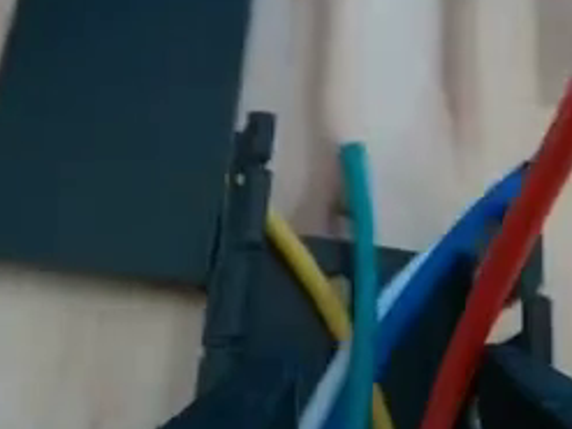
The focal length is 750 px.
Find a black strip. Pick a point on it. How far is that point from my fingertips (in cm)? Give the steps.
Where the fingertips would meet: pixel (393, 382), depth ≈ 11.0 cm
Black strip: pixel (93, 193), depth ≈ 14.8 cm
Ahead = object depth - fingertip depth = 14.8 - 11.0 = 3.8 cm
Right of the fingertips ≈ -5.6 cm
Down from the fingertips ≈ -3.0 cm
Total distance = sqrt(ahead^2 + right^2 + down^2) = sqrt(3.8^2 + (-5.6)^2 + (-3.0)^2) = 7.4 cm
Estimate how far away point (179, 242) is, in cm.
14.6
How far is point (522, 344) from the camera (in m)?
0.147
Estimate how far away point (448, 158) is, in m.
0.165
